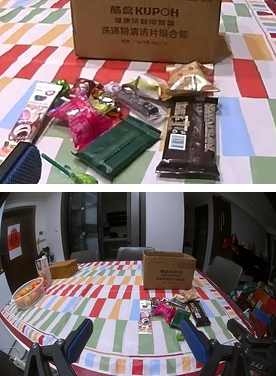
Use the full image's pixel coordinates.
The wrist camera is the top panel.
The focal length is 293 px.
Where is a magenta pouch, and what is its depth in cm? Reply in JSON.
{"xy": [85, 119], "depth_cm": 31.2}
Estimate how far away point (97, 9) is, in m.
0.438
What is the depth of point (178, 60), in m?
0.470
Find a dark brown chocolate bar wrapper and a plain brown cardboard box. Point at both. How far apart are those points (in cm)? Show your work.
Dark brown chocolate bar wrapper: pixel (190, 138), depth ≈ 30.4 cm
Plain brown cardboard box: pixel (147, 15), depth ≈ 43.6 cm
Difference across the image ≈ 15.8 cm
Depth difference = 43.6 - 30.4 = 13.2 cm
Total distance = sqrt(difference across the image^2 + depth difference^2) = sqrt(15.8^2 + 13.2^2) = 20.6 cm
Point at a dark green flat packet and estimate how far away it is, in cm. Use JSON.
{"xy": [121, 145], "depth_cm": 30.0}
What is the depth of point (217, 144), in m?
0.316
